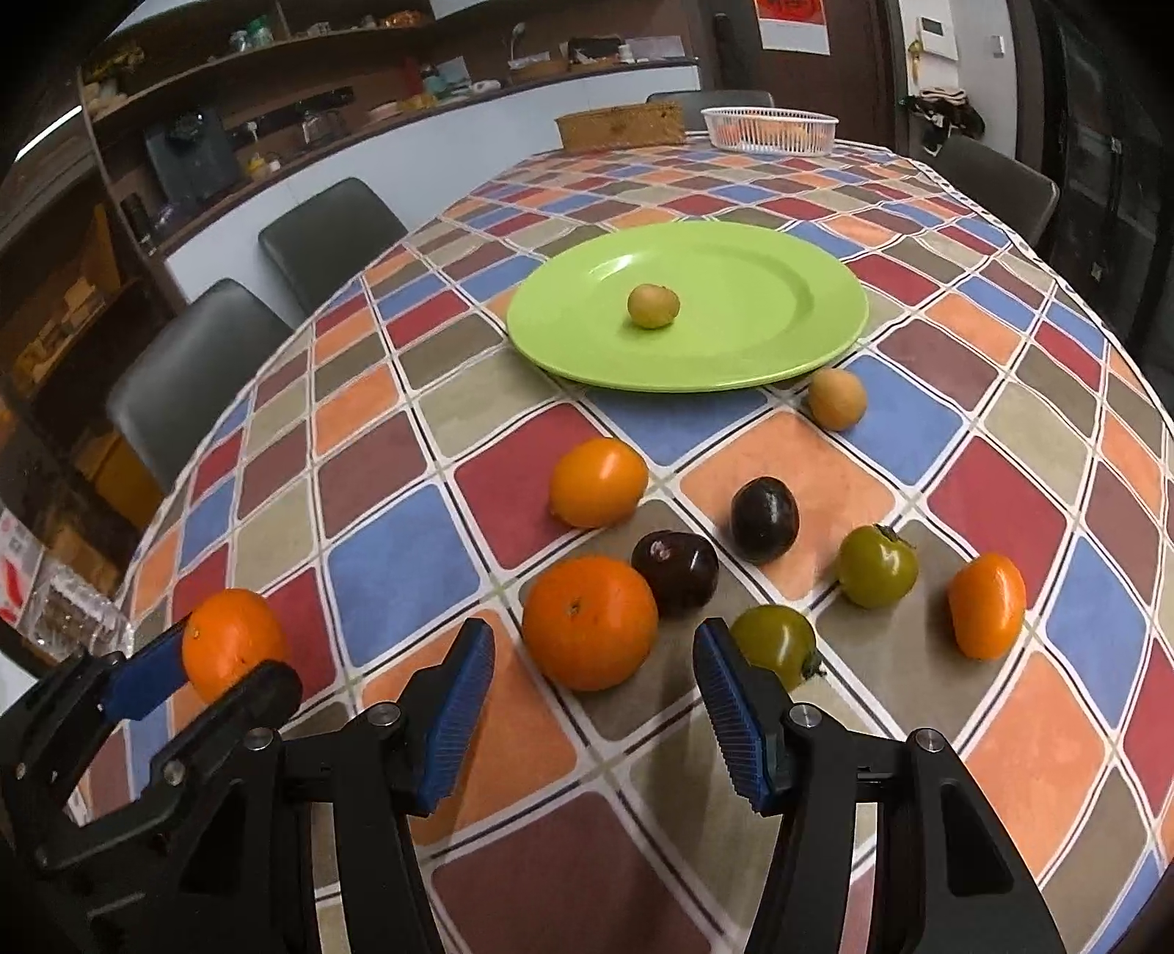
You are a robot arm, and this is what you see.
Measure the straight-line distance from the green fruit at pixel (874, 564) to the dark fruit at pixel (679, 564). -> Straight line: 0.061 meters.
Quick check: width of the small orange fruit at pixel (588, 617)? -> About 0.037 meters.
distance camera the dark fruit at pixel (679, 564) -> 0.129 meters from the camera.
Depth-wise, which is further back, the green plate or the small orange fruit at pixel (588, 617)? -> The green plate is farther.
